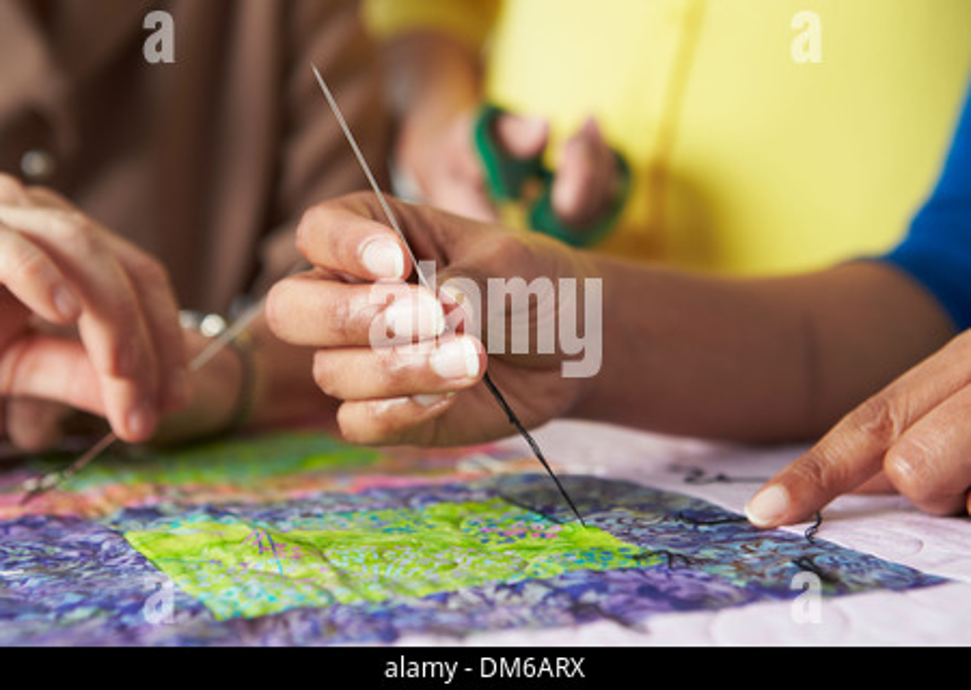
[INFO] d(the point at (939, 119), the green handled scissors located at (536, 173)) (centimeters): 17.2
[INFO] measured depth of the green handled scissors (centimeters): 61.6
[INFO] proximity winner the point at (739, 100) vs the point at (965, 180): point at (965, 180)
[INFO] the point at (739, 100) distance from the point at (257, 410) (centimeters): 22.8
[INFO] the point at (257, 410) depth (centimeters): 57.2
